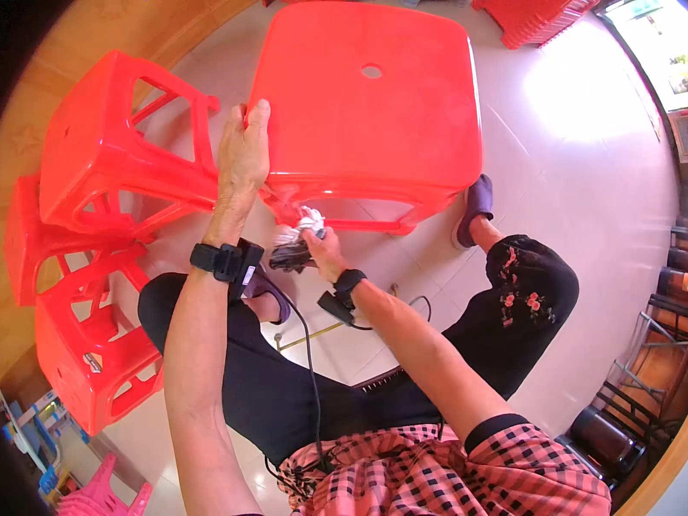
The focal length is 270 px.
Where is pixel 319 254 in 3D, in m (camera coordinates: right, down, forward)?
(-0.044, -0.007, 0.469)

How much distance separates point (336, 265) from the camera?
1.476ft

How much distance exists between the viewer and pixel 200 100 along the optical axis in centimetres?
53.6

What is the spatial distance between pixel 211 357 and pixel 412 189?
0.296 m

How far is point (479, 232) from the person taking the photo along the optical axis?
0.611m

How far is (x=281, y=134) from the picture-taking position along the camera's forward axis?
26.3 cm

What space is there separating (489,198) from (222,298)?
72.0 cm

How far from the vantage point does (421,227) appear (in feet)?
2.375

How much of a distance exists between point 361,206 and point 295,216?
0.241m

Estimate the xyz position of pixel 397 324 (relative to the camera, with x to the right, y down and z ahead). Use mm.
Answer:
(71, 90, 344)

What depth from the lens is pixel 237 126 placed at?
0.808 ft

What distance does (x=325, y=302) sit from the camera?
0.447 m

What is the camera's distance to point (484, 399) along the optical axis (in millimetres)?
211

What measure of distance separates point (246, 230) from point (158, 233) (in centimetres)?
31.8

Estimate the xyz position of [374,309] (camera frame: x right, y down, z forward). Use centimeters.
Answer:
(4.4, 7.6, 38.3)

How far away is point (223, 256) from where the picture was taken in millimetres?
236

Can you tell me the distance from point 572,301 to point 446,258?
45.0cm
